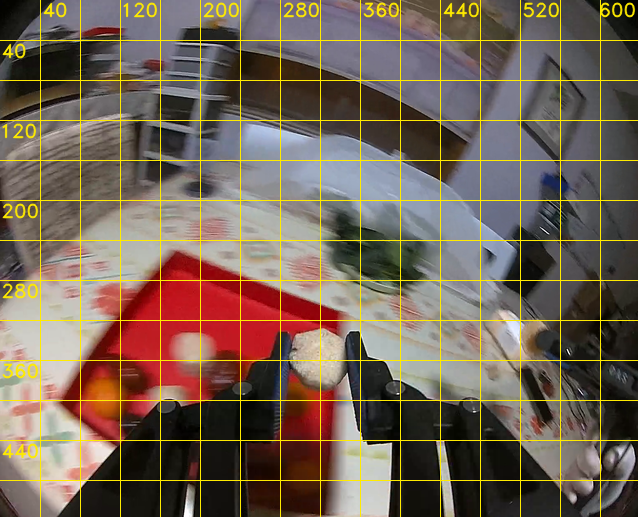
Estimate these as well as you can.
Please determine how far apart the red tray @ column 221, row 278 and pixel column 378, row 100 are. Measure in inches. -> 58.7 inches
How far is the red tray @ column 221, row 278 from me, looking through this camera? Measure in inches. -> 11.6 inches
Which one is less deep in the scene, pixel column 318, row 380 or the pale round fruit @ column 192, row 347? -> pixel column 318, row 380
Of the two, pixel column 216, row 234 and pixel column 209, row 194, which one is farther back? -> pixel column 209, row 194
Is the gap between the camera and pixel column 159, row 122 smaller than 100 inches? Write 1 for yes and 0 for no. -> 1
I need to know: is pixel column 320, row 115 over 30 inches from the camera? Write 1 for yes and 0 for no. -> 1
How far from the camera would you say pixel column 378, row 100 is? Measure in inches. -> 51.3 inches
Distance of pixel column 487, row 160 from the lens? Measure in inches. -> 49.6 inches
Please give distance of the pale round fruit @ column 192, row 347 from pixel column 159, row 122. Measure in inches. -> 59.8 inches
